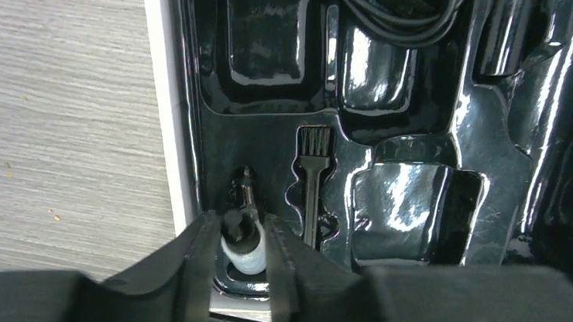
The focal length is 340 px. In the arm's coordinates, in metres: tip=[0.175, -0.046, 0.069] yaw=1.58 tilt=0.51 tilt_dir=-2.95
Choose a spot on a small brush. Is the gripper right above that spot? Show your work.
Small brush: at (313, 135)
Where the gripper would land: (237, 219)
Error right in the image ≈ 0.031 m
Error up in the image ≈ 0.038 m
Image right, in the arm's axes = (cos(yaw), sin(yaw)) = (cos(1.58), sin(1.58)) = (-0.009, 1.000)
Image up, in the arm's axes = (-sin(yaw), cos(yaw)) = (-1.000, -0.009)
Move = error right · image right + error up · image up = 0.031 · (-0.009, 1.000) + 0.038 · (-1.000, -0.009) = (-0.038, 0.031) m
Goal = tip + move = (0.175, -0.046) + (-0.038, 0.031) = (0.137, -0.015) m
Distance to move = √((-0.038)² + 0.031²) = 0.049 m
Lined up (within 0.02 m)? 0.049 ≥ 0.02, so no
